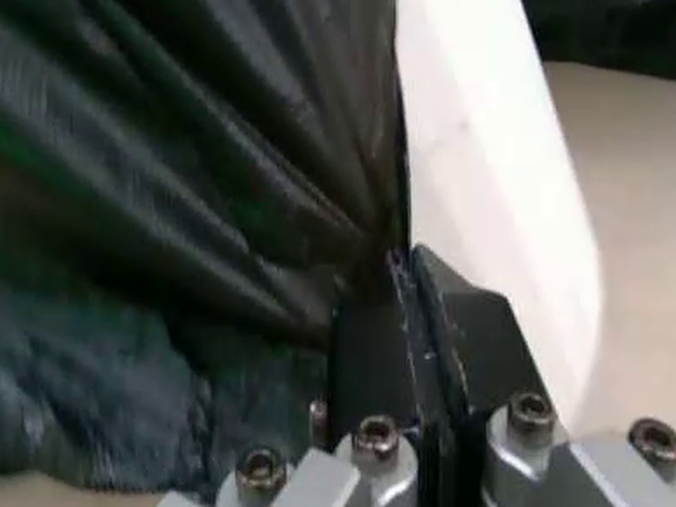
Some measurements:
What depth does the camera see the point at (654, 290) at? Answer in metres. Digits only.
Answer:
0.439
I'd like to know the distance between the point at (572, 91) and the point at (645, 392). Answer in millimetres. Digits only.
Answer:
191
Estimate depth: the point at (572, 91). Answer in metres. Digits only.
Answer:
0.456
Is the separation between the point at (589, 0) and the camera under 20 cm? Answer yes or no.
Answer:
no
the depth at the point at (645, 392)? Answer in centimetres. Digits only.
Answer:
45.1
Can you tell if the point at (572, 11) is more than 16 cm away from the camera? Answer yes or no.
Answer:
yes
